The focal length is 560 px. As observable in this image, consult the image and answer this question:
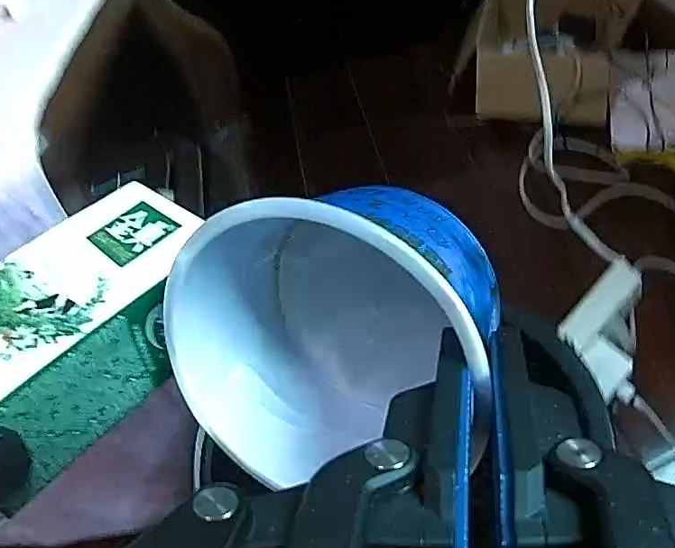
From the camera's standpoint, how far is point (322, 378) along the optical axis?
16.6 centimetres

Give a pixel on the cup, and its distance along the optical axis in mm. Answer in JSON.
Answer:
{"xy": [324, 328], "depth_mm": 162}

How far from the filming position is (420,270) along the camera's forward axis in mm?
102

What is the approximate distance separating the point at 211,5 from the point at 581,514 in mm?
940

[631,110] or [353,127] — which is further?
[353,127]

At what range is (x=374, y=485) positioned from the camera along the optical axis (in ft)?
0.257

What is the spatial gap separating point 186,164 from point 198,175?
3.7 centimetres

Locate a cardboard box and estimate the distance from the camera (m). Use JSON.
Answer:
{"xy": [507, 88], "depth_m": 0.736}

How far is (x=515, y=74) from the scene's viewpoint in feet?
2.352

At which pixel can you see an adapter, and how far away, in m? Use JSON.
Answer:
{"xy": [604, 310], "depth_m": 0.495}

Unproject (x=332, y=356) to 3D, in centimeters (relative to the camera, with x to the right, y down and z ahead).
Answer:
(-0.2, 2.4, 16.4)

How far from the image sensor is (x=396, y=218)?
0.362ft

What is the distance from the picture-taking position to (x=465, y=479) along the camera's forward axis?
8.0 cm

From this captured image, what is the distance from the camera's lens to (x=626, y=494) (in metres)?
0.068

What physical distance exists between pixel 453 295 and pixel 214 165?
2.231 feet

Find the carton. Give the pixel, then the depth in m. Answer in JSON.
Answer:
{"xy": [17, 328], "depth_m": 0.136}

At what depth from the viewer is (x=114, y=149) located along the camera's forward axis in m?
0.820

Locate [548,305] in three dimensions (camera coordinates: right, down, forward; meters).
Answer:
(0.236, 0.040, 0.596)

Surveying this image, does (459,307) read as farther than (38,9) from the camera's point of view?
No
